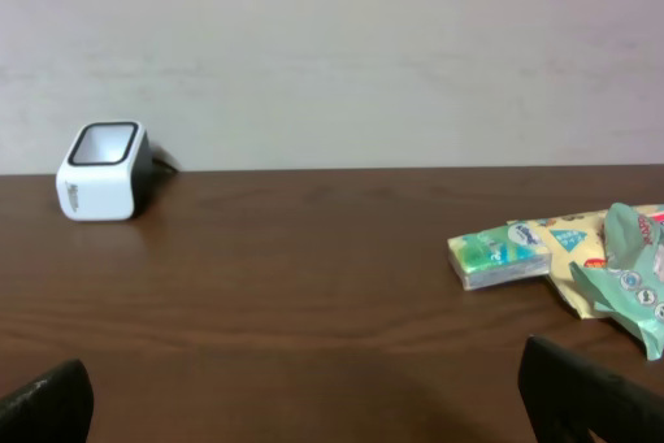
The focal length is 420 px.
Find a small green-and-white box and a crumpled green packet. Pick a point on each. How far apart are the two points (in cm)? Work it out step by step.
Small green-and-white box: at (503, 253), depth ~ 36.5 cm
Crumpled green packet: at (637, 278), depth ~ 31.8 cm
Gap across the image ~ 8.1 cm
Depth gap = 36.5 - 31.8 = 4.7 cm
Distance = sqrt(gap across the image**2 + depth gap**2) = sqrt(8.1**2 + 4.7**2) = 9.4 cm
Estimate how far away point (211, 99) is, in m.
0.563
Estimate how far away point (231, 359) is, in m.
0.317
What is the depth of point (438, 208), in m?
0.507
